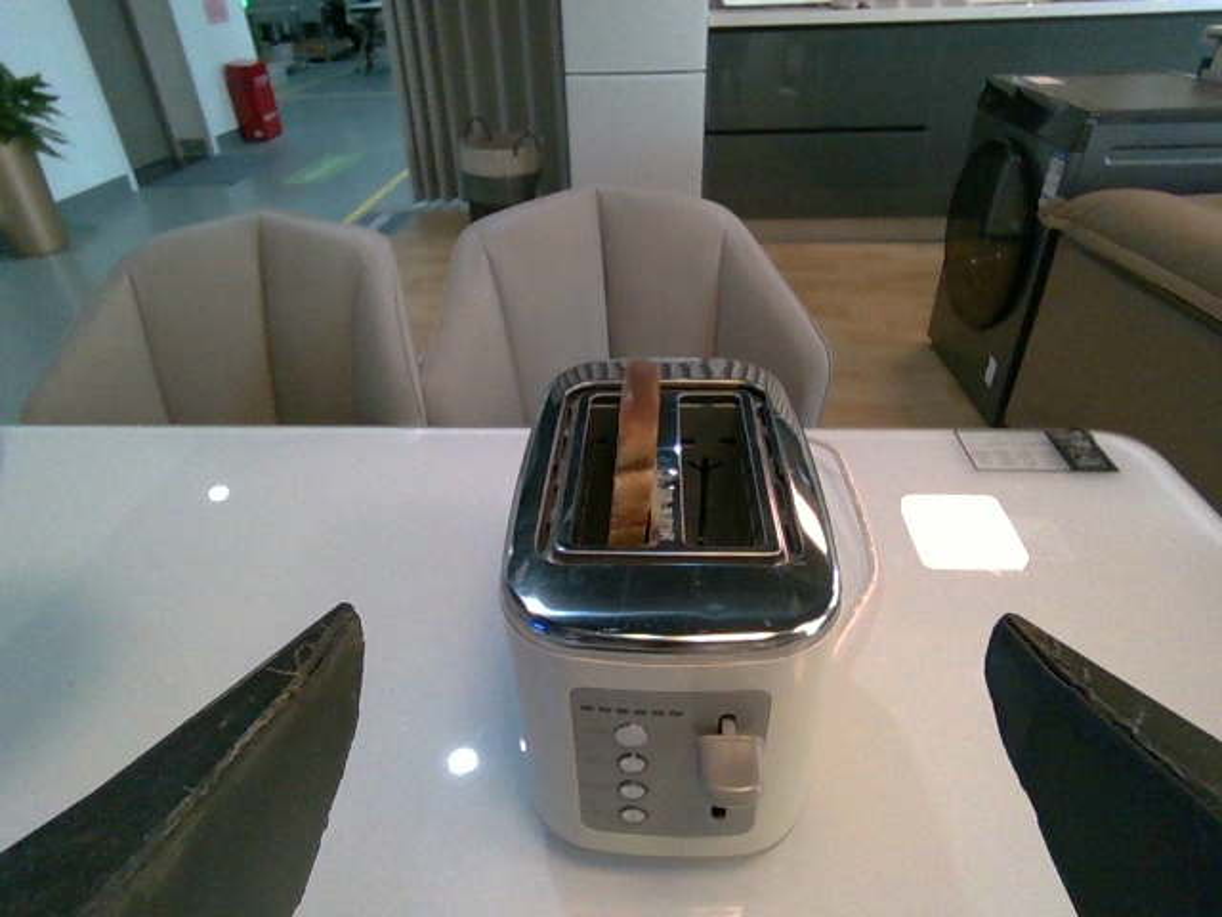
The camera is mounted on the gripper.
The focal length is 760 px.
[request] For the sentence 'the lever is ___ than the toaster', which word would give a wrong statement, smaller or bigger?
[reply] Bigger.
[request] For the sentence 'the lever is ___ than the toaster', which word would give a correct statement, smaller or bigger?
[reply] Smaller.
